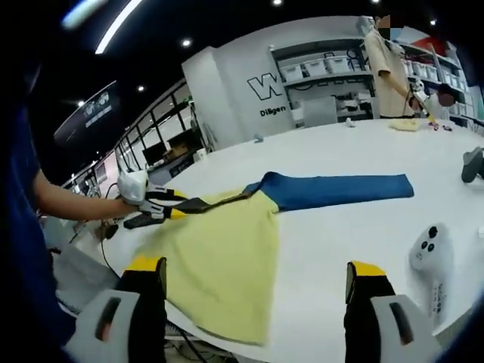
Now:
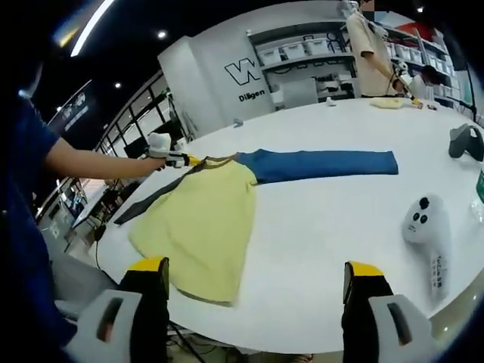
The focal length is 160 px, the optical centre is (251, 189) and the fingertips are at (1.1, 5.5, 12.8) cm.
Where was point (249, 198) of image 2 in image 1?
[272, 228]
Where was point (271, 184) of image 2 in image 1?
[293, 211]
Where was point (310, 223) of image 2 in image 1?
[327, 251]
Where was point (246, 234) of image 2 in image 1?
[269, 269]
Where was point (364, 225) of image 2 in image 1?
[377, 252]
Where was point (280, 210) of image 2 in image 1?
[298, 238]
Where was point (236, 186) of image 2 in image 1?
[255, 214]
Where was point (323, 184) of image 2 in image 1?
[342, 211]
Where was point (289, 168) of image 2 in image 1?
[308, 193]
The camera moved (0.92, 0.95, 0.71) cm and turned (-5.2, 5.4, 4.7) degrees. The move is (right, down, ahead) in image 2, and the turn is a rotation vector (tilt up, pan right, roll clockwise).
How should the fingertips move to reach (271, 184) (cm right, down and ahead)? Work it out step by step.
Match in image 1: (293, 211)
Lens distortion: small
With the camera's turn undone = (293, 211) rotated by (5.2, -5.4, -4.7) degrees = (278, 193)
Parallax in y = 193 - 184 = 9 px, too small to triangulate
Depth by eye ≈ 32.4 cm
Right of the camera ≈ 4.0 cm
Down from the camera ≈ -1.2 cm
Offset = (right, down, depth) - fingertips = (4.0, -1.2, 32.4) - (1.1, 5.5, 12.8) = (2.9, -6.7, 19.6) cm
If I closed now, would that point be between the fingertips? no
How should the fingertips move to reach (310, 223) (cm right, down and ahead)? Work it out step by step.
Match in image 1: (327, 251)
Lens distortion: too large to triangulate
Depth by eye ≈ 21.1 cm
Right of the camera ≈ 8.3 cm
Down from the camera ≈ 4.7 cm
Offset = (right, down, depth) - fingertips = (8.3, 4.7, 21.1) - (1.1, 5.5, 12.8) = (7.2, -0.8, 8.3) cm
If I closed now, would that point be between the fingertips? no
